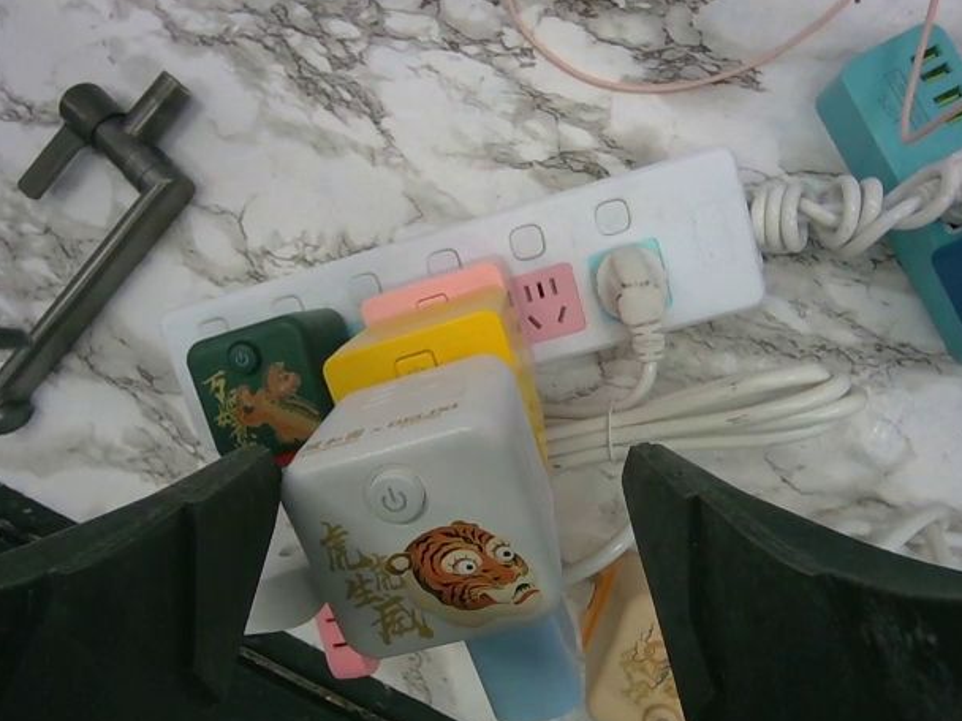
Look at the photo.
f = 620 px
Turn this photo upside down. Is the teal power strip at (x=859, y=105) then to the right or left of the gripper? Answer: left
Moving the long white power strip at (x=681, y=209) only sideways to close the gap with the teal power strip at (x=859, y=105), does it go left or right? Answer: right
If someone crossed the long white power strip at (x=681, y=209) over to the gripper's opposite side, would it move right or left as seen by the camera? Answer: left
